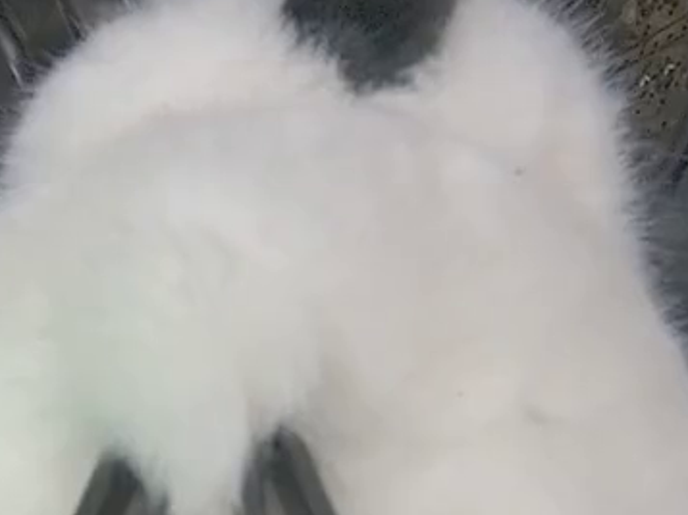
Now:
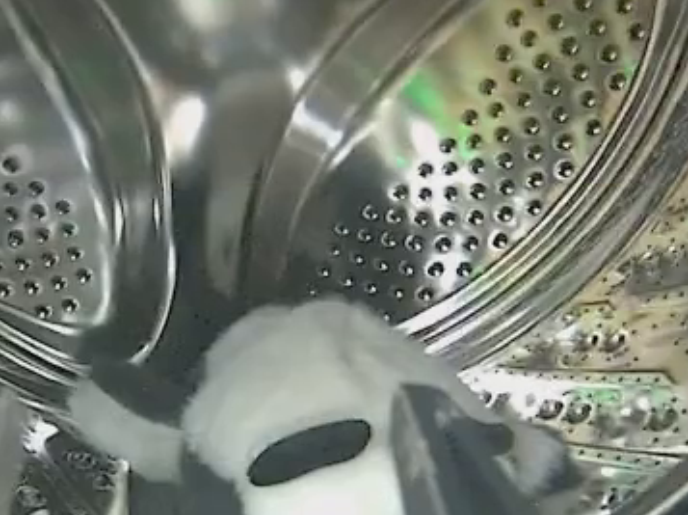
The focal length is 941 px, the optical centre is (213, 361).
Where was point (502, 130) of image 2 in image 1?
hidden
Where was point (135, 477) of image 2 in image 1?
hidden
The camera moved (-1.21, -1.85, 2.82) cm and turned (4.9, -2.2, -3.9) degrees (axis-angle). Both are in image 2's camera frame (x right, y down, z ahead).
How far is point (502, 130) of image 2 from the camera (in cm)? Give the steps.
Match in image 1: hidden, so can't triangulate
Depth by eye ≈ 54.2 cm
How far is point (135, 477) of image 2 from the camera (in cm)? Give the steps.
Match in image 1: hidden, so can't triangulate
Depth by eye ≈ 48.7 cm
